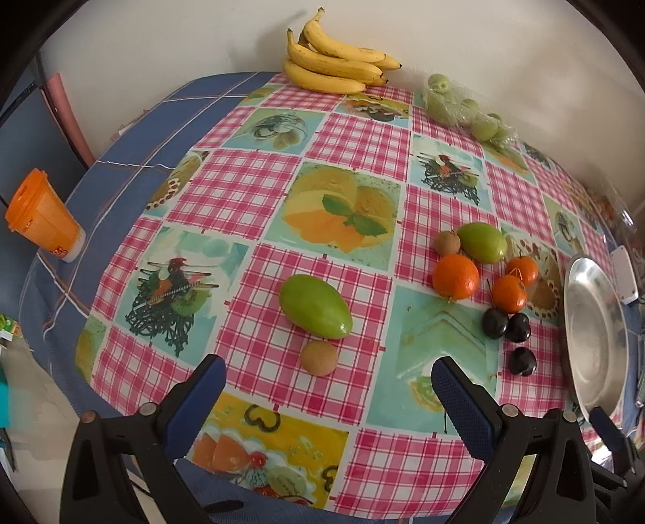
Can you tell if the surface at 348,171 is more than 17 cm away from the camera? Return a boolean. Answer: True
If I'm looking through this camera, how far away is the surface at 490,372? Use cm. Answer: 17.3 cm.
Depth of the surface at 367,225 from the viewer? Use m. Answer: 0.227 m.
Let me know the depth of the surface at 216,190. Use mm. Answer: 241 mm.
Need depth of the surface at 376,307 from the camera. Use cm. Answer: 19.5 cm.
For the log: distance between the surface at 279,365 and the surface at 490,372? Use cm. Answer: 18.0 cm.
